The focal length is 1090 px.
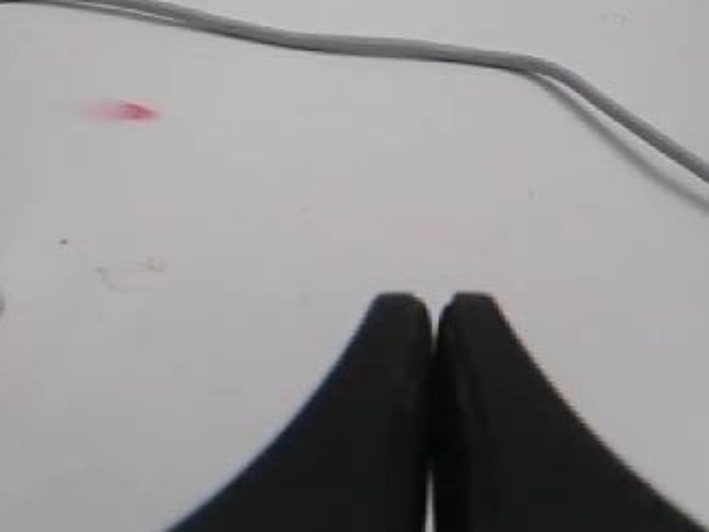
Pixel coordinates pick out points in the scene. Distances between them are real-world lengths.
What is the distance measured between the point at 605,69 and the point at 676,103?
0.041 meters

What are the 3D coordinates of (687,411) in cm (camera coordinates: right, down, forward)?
(11.0, 4.7, 36.4)

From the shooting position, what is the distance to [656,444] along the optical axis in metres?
0.353

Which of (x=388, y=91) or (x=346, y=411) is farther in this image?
(x=388, y=91)

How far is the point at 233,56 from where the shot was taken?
516 mm

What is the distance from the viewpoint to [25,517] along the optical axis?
32.3cm

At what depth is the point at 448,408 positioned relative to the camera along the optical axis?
0.322ft

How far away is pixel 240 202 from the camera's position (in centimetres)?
43.3

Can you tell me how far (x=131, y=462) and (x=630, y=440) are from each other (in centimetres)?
15.4

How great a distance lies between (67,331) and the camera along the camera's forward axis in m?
0.378

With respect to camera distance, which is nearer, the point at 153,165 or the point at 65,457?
the point at 65,457

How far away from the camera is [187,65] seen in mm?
507

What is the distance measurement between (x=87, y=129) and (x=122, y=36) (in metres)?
0.079

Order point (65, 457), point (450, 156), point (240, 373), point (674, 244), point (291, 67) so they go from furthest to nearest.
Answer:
point (291, 67) → point (450, 156) → point (674, 244) → point (240, 373) → point (65, 457)

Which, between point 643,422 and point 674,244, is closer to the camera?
point 643,422

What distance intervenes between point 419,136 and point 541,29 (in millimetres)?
125

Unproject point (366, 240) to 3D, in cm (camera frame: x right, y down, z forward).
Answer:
(0.5, -1.0, 42.0)

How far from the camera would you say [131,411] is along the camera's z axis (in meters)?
0.353

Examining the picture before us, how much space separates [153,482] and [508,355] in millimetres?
250

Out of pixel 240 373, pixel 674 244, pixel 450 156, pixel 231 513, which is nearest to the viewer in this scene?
pixel 231 513

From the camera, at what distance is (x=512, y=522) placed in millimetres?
74

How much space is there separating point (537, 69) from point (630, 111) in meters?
0.051

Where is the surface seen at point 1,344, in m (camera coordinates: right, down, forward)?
(-0.115, 0.025, 0.372)
